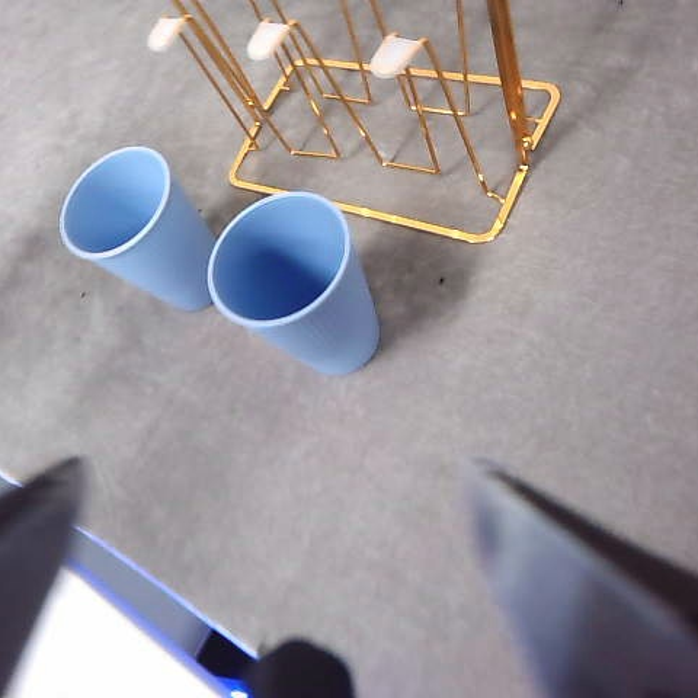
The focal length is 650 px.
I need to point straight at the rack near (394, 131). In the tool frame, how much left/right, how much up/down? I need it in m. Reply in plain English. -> To center the rack near (394, 131) on the tool axis, the gripper moves 0.080 m right and 0.045 m up.
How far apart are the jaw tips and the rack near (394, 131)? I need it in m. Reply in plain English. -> The gap from the gripper tips to the rack near (394, 131) is around 0.412 m.
